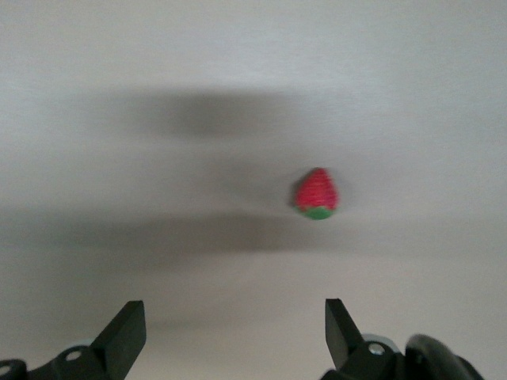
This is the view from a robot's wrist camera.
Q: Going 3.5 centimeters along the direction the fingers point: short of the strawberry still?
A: Yes.
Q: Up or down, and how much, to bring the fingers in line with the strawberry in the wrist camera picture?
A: Moving 5.2 centimeters up aligns it.
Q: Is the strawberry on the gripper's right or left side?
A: I'm going with right.
